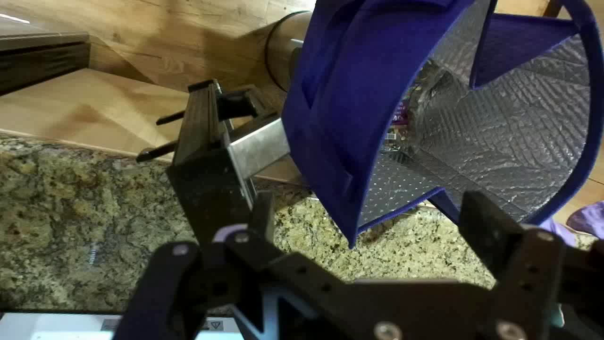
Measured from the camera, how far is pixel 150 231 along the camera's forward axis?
0.476 m

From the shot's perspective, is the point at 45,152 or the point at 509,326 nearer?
the point at 509,326

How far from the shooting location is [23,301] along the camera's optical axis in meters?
0.468

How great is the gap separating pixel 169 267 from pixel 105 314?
51.1 cm

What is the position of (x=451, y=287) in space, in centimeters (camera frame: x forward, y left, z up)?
(9.5, -4.0, -3.2)

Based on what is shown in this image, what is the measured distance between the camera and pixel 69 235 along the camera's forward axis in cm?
45.0

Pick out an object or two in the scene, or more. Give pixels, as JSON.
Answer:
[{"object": "purple packet", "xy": [400, 115]}]

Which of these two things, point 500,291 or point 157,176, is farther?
point 157,176

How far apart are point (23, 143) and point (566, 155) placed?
648mm

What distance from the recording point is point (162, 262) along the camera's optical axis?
3.96 inches

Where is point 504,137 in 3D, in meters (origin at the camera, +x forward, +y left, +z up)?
(0.520, -0.301, 0.050)

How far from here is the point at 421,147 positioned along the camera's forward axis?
0.687m

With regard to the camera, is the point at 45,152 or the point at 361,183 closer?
the point at 361,183

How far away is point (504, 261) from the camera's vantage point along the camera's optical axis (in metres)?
0.128

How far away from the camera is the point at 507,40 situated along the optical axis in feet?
1.247

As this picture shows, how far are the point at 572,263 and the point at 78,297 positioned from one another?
0.572 m

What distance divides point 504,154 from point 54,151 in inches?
23.54

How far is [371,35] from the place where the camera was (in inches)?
15.76
